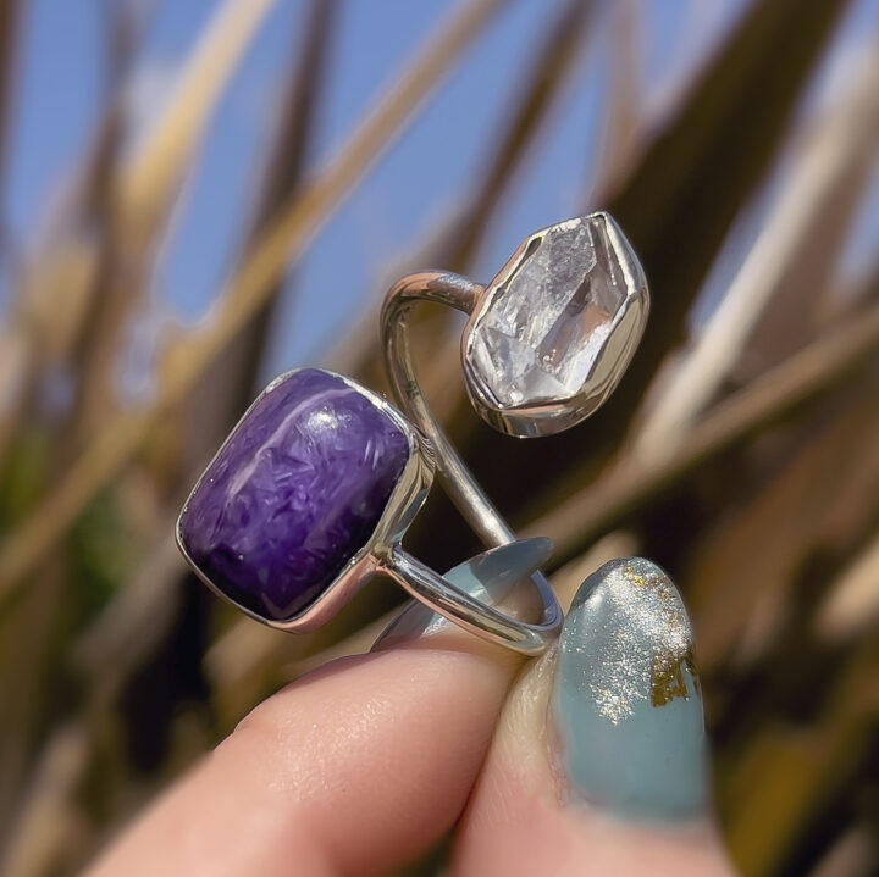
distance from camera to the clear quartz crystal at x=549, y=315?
The depth is 4.4 inches.
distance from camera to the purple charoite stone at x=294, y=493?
The depth is 4.4 inches.
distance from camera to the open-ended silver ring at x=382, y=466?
The depth is 4.4 inches.
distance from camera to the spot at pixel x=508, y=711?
The depth is 4.4 inches.
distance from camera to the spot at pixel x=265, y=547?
The depth is 4.3 inches.
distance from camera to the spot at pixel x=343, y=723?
The depth is 4.3 inches.
